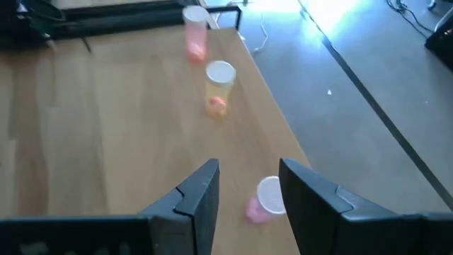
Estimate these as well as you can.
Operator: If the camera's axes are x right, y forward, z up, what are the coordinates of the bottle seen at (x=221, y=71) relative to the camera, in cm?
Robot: (-1.0, 21.1, 5.2)
